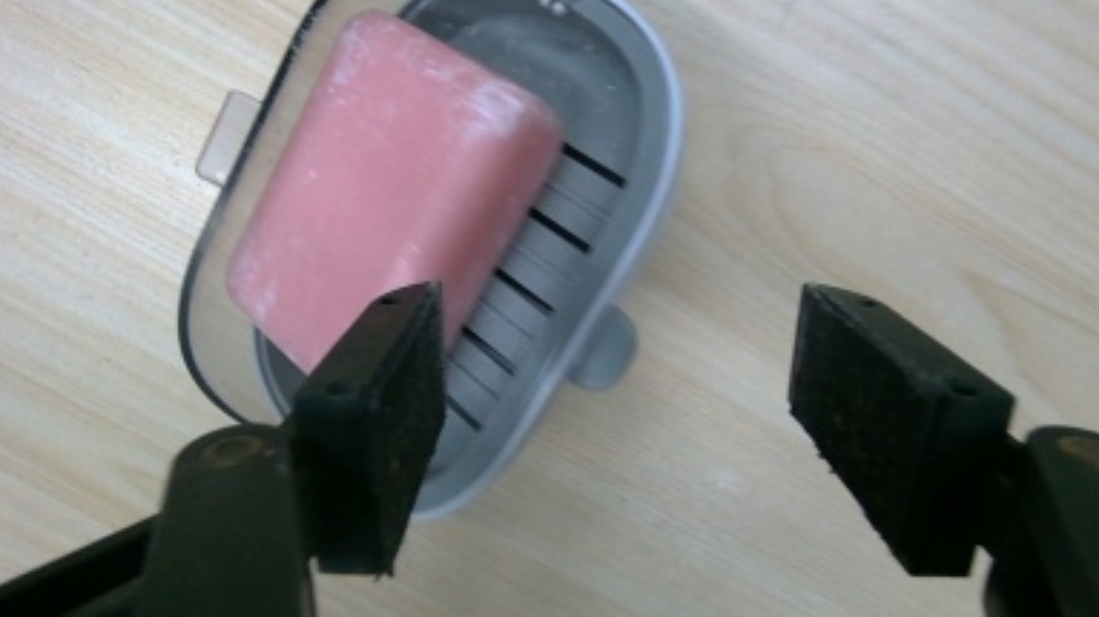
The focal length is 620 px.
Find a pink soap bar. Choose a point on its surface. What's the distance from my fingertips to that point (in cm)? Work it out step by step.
Where the fingertips would meet: pixel (616, 337), depth ≈ 11.2 cm
Pink soap bar: pixel (423, 150), depth ≈ 15.2 cm
Forward = object depth − fingertip depth = 15.2 − 11.2 = 4.0 cm
Right of the fingertips ≈ -4.4 cm
Down from the fingertips ≈ -4.3 cm
Total distance = √(forward² + right² + down²) = √(4.0² + (-4.4)² + (-4.3)²) = 7.3 cm
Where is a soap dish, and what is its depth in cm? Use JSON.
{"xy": [523, 12], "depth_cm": 17.1}
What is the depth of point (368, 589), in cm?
21.3
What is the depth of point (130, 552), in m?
0.06
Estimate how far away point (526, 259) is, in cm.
17.9
